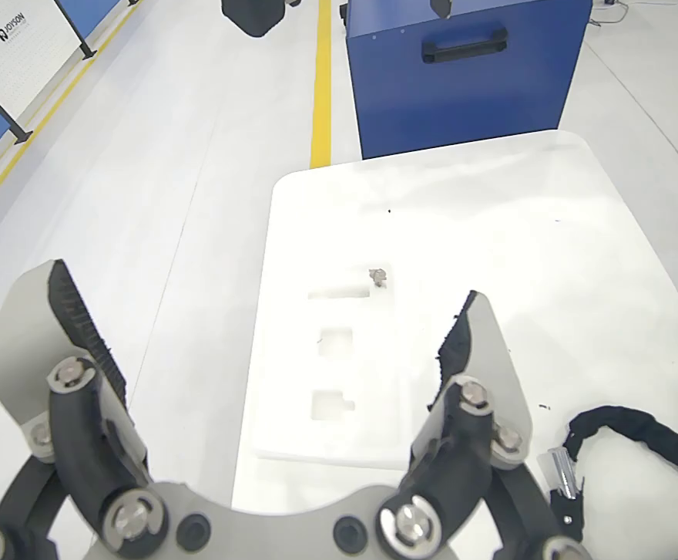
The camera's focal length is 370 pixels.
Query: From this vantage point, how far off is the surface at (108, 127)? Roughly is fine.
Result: 236 cm
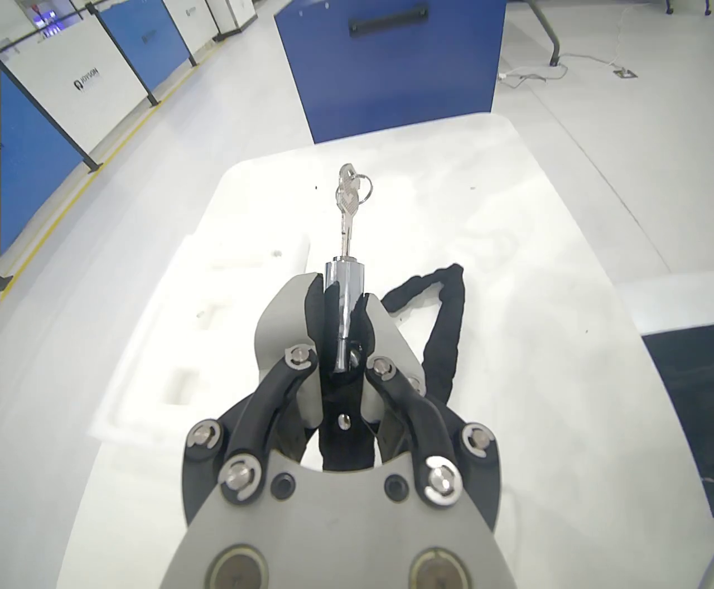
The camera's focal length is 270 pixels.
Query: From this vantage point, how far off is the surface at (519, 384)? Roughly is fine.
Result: 24 cm
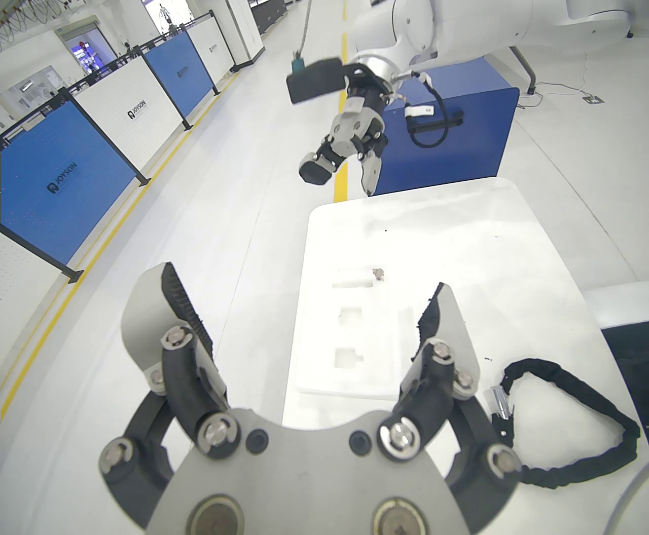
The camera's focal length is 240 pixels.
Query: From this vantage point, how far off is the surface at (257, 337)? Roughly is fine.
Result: 130 cm
